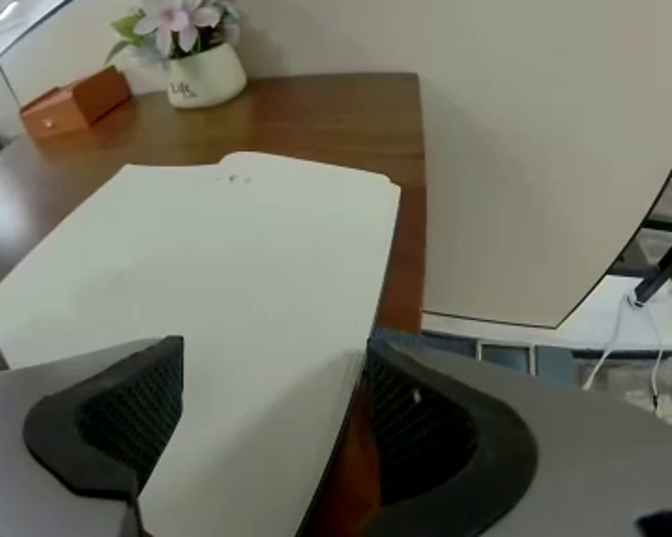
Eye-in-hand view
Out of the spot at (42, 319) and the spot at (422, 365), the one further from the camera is the spot at (42, 319).
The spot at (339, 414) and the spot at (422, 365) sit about 45 millimetres from each other.
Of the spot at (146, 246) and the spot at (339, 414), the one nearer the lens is the spot at (339, 414).
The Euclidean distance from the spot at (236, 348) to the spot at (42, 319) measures 143 millimetres.
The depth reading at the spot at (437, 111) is 380 millimetres.
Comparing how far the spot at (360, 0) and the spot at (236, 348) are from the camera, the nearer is the spot at (236, 348).
